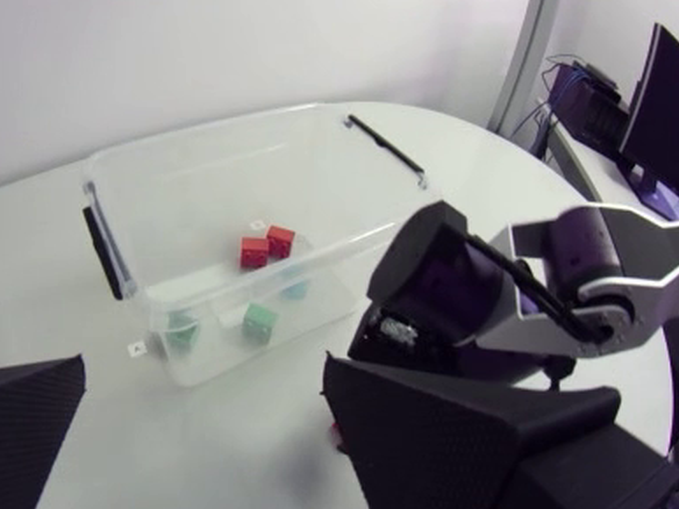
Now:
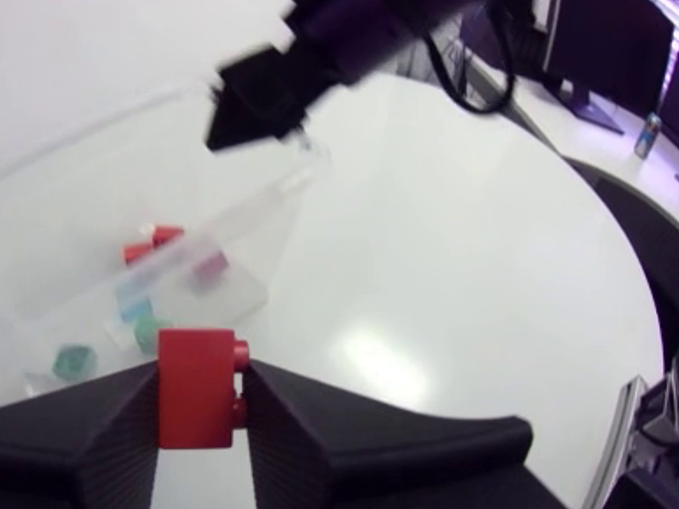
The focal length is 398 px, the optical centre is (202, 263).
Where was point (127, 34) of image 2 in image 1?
[257, 42]
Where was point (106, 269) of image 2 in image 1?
[217, 254]
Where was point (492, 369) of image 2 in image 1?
hidden
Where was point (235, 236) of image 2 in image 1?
[370, 248]
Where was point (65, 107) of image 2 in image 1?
[188, 97]
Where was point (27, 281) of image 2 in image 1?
[149, 249]
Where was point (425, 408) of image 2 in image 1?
hidden
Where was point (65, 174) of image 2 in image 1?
[211, 162]
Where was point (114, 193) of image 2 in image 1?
[245, 189]
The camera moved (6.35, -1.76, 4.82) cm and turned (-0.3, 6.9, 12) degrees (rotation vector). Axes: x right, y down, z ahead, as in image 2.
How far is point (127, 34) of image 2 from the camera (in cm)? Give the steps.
Same point in image 1: (257, 42)
Lens distortion: too large to triangulate
Depth ~ 57.9 cm
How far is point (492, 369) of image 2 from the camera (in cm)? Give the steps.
Same point in image 1: hidden, so can't triangulate
Depth ~ 32.8 cm
